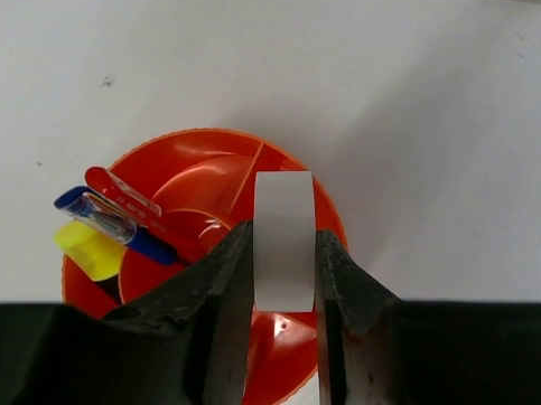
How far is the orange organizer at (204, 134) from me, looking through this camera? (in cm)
I'd say 23.6 centimetres.
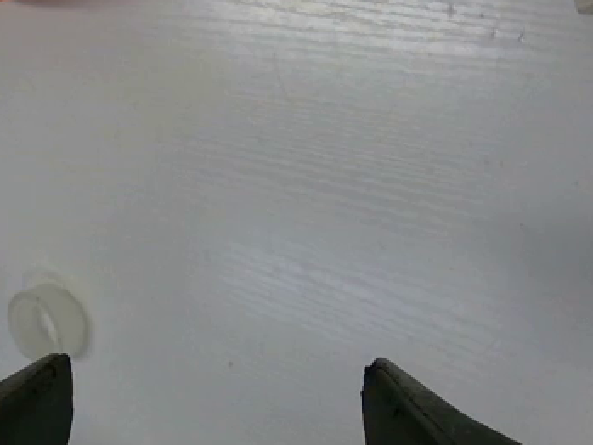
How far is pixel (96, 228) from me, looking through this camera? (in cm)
I'd say 38.0 centimetres.
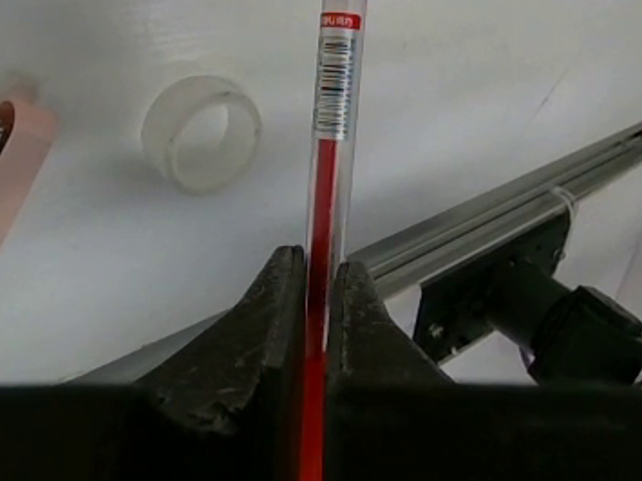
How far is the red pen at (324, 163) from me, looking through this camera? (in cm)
I'd say 13.7 centimetres.
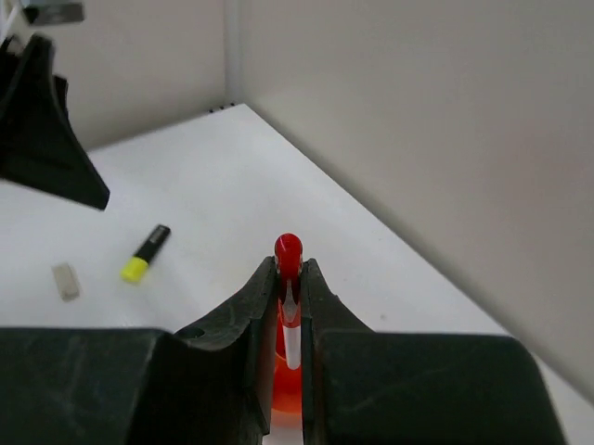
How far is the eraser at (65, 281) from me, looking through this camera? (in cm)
I'd say 50.9 centimetres.
